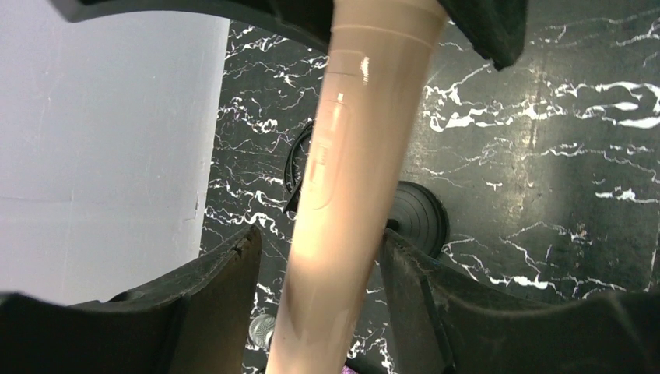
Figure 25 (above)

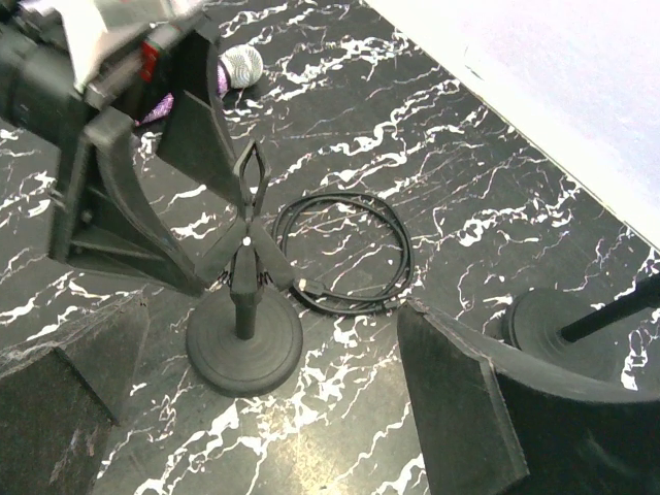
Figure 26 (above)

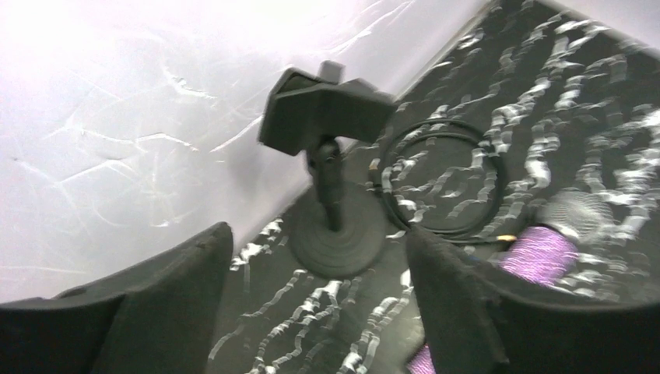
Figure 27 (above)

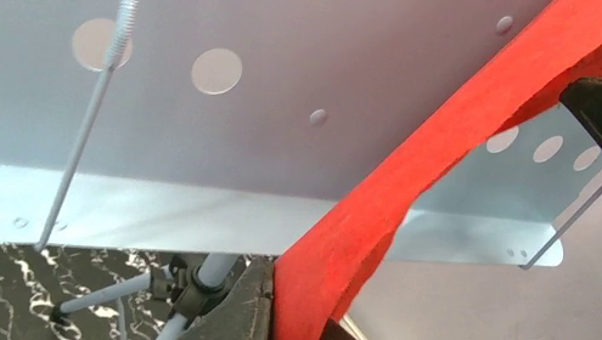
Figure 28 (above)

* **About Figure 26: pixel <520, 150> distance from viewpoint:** 61.5 cm
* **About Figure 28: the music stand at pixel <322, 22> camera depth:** 20.7 cm
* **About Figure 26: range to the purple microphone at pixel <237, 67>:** 54.3 cm
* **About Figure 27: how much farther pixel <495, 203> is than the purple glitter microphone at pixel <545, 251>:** 6.0 cm
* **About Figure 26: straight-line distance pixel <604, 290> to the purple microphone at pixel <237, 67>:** 50.1 cm
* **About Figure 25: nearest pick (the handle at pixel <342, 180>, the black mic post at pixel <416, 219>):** the handle
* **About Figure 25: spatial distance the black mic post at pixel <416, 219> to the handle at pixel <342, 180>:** 30.8 cm
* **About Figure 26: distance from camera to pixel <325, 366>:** 42.4 cm
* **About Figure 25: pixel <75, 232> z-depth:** 59.1 cm
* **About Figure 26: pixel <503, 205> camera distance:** 56.2 cm
